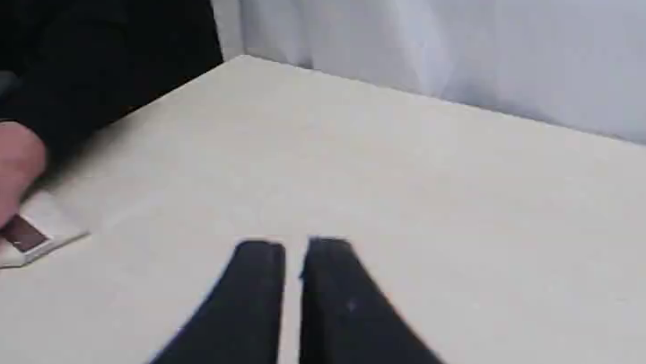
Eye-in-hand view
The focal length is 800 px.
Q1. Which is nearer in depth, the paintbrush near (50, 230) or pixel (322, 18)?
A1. paintbrush near (50, 230)

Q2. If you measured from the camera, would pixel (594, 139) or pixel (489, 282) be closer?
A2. pixel (489, 282)

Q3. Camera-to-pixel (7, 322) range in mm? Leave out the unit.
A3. 687

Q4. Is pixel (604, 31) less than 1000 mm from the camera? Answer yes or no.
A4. yes

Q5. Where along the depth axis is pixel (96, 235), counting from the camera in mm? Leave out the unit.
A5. 789

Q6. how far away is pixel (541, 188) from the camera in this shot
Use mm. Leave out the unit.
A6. 759

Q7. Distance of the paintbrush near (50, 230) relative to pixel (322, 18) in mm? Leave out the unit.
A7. 438

